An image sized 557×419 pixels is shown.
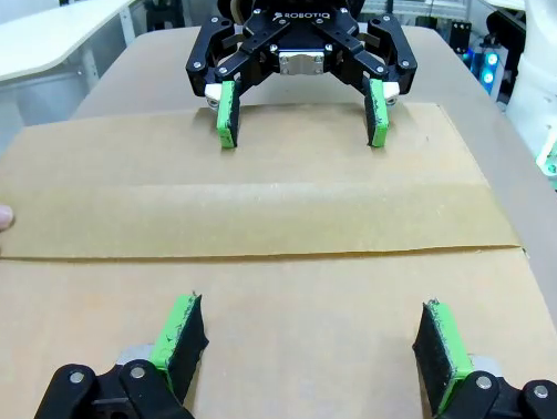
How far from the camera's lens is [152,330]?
0.153 metres

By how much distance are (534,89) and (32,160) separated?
641 millimetres

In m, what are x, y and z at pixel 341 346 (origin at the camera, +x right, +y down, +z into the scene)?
(0.024, 0.052, 0.145)

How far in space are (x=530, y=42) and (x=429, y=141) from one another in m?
0.431

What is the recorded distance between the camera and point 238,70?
0.249m

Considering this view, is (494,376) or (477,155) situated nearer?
(494,376)

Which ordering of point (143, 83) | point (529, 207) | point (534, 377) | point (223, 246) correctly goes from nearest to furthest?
point (534, 377) < point (223, 246) < point (529, 207) < point (143, 83)

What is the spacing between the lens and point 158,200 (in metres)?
0.215

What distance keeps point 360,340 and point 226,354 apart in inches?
2.01

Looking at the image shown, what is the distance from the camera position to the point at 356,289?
0.536 feet

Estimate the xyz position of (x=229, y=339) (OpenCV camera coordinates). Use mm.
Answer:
(-19, 50, 148)

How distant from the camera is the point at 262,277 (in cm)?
17.1

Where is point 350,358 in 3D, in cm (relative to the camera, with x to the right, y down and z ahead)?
(2.7, 5.5, 14.0)

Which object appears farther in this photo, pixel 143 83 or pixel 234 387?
pixel 143 83

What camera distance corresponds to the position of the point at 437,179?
217mm

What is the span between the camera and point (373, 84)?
0.238 meters

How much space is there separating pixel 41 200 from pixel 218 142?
0.119 m

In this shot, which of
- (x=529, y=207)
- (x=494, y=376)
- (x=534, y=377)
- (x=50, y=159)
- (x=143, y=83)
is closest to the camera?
(x=494, y=376)

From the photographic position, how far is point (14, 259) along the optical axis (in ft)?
0.608

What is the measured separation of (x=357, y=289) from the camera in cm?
16.3

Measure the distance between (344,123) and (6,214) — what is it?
223mm

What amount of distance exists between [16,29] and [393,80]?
131.6 cm

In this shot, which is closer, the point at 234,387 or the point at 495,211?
the point at 234,387
